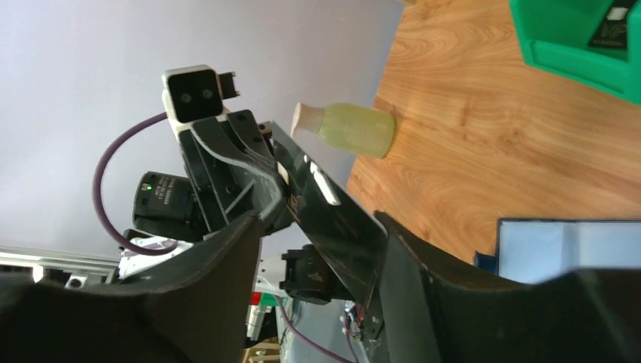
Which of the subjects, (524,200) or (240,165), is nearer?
(240,165)

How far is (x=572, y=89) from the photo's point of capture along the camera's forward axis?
0.286 metres

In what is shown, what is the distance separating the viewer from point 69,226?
0.762 metres

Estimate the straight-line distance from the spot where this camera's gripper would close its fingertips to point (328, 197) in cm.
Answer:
1.6

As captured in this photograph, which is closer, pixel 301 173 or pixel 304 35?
pixel 301 173

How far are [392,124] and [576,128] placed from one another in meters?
0.335

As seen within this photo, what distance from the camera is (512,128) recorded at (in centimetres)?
34.2

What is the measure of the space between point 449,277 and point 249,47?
706 mm

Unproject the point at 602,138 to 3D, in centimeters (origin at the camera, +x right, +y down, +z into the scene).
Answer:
(22.7, -3.2, 25.4)

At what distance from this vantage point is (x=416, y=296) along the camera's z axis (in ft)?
0.269

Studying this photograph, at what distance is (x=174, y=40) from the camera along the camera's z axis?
65.4 cm

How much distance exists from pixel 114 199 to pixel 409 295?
841 mm

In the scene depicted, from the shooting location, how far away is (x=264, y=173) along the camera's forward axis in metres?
0.183

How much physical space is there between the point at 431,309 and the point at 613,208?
0.845 ft

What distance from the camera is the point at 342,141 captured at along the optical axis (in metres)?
0.583

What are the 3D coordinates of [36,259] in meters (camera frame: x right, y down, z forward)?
(-0.664, 0.189, 0.760)

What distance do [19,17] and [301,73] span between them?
53.1 centimetres

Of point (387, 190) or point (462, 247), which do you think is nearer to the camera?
point (462, 247)

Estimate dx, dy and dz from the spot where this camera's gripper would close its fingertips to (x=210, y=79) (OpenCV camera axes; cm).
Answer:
(-8.5, -10.3, 12.6)

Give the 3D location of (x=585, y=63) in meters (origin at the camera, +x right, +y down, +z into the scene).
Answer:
(0.196, -0.085, 0.235)

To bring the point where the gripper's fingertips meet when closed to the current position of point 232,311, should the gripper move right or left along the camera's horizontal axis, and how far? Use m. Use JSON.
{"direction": "left", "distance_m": 0.021}

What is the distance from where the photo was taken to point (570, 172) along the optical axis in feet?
0.898

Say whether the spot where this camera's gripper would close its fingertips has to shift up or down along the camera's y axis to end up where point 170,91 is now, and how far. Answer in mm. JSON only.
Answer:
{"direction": "up", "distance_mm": 90}

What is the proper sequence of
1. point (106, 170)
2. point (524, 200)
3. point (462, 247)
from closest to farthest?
point (524, 200), point (462, 247), point (106, 170)

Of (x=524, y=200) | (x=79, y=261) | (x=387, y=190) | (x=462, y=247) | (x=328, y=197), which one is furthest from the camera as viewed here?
(x=79, y=261)

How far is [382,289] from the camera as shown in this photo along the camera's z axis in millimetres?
125

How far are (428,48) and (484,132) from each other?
8.89 inches
